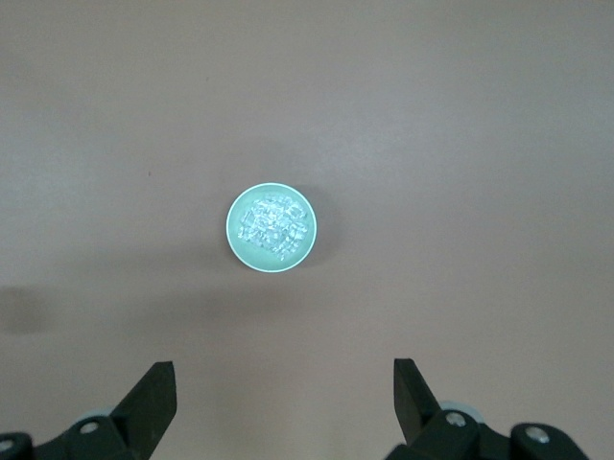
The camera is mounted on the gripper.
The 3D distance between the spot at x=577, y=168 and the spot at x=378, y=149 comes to 33.0 cm.
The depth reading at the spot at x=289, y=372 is 63.6 cm.
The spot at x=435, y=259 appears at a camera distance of 61.6 cm.
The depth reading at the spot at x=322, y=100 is 58.5 cm.
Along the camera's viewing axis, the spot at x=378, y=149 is 59.5 cm out.
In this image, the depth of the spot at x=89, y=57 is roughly 57.1 cm.
